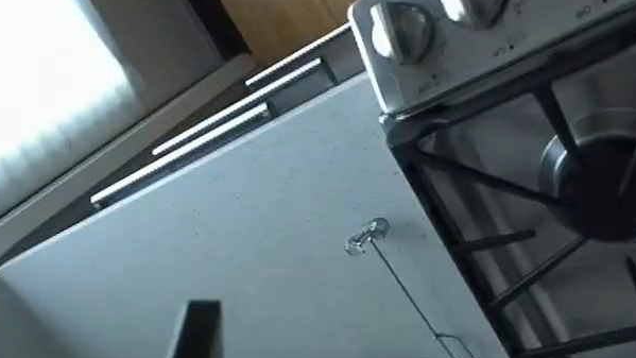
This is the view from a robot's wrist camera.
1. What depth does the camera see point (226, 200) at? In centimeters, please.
Around 85.7cm.
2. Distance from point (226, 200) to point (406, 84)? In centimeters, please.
Somewhere around 25.9cm.
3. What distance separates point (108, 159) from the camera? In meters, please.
Depth: 1.442m.
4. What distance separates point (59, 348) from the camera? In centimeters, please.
Depth: 110.3cm.
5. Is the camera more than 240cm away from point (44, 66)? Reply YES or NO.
NO
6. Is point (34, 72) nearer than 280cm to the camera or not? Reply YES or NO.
YES
